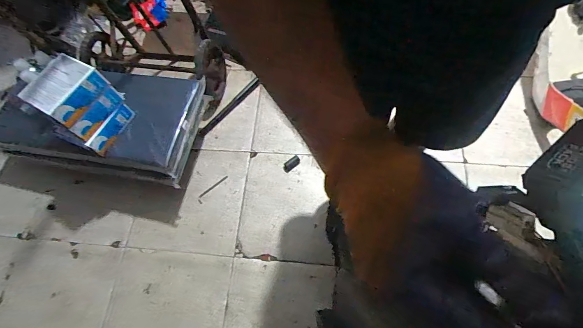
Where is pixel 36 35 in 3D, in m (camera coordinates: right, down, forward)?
(-1.031, -0.518, 1.306)

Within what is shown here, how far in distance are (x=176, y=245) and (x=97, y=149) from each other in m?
0.41

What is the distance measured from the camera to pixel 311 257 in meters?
1.11

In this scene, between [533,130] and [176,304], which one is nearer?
[176,304]

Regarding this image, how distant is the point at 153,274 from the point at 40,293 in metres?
0.38

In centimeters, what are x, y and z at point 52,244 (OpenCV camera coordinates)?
(-87.2, 29.3, 117.9)

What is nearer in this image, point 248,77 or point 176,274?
point 176,274

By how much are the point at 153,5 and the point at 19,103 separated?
752 millimetres

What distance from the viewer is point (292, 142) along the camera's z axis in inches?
49.18

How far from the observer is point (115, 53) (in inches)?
54.65

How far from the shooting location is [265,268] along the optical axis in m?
1.09

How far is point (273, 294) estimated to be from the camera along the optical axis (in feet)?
3.46

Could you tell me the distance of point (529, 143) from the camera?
1206 millimetres

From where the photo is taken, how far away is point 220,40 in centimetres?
133.6

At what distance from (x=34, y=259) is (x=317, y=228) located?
3.357 feet

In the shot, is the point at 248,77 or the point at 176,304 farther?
the point at 248,77

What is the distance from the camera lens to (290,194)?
1195mm

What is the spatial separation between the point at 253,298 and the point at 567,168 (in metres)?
0.95

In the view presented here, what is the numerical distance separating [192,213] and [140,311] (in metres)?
0.36

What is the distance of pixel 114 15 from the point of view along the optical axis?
4.626 ft

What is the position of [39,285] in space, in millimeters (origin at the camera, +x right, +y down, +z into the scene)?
(-855, 413, 1097)
